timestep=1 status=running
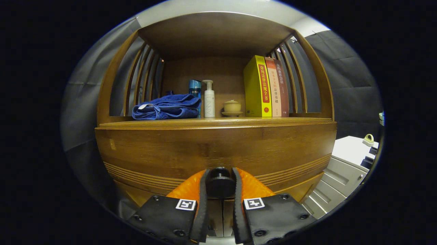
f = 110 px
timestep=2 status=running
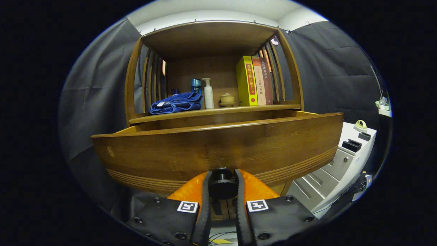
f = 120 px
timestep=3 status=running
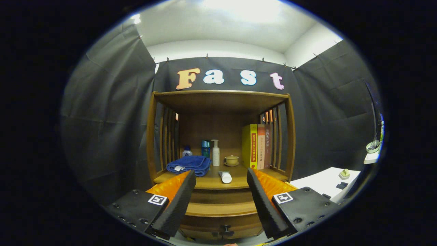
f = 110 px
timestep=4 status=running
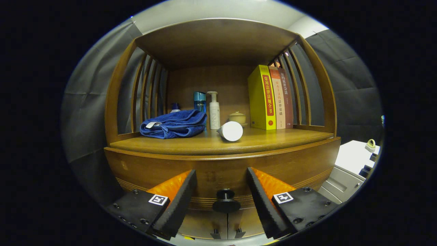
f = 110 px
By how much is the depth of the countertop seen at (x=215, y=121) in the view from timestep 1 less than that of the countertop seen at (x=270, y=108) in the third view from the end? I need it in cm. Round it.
16 centimetres
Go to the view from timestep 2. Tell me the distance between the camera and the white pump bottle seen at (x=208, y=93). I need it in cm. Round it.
61 centimetres
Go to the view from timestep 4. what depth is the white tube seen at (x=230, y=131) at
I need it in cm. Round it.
21 centimetres
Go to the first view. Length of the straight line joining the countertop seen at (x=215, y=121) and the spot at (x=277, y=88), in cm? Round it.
35 centimetres
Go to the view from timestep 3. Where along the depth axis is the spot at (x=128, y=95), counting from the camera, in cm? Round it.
81 centimetres
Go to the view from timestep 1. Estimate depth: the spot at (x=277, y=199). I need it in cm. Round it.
6 centimetres
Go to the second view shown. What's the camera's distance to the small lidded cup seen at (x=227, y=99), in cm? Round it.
58 centimetres
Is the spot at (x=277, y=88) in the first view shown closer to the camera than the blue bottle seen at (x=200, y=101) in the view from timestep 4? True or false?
true
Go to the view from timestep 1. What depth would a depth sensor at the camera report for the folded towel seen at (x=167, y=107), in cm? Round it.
24 centimetres
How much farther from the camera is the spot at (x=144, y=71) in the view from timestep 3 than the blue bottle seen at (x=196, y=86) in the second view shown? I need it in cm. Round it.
47 centimetres
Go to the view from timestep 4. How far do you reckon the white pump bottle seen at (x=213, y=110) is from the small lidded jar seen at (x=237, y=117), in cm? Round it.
11 centimetres
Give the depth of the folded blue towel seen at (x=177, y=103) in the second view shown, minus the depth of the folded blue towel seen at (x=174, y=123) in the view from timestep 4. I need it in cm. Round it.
11 centimetres
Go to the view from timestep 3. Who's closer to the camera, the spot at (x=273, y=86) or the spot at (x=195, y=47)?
the spot at (x=273, y=86)
